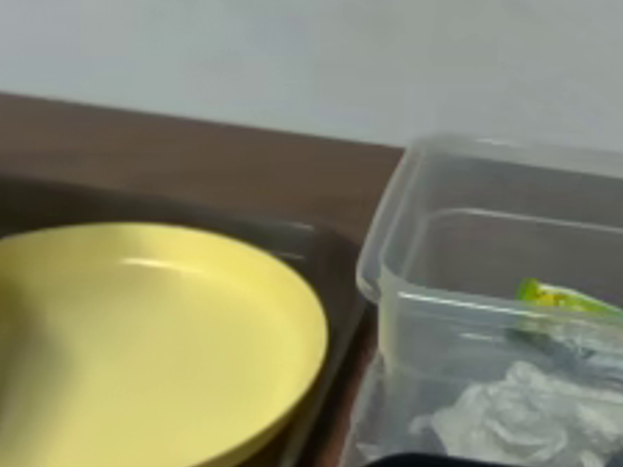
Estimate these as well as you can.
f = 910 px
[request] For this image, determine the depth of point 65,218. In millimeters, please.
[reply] It's about 507 millimeters away.
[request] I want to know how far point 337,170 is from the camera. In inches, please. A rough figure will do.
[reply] Roughly 23 inches from the viewpoint.
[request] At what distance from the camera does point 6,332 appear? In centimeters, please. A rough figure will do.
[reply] Estimated at 42 centimeters.
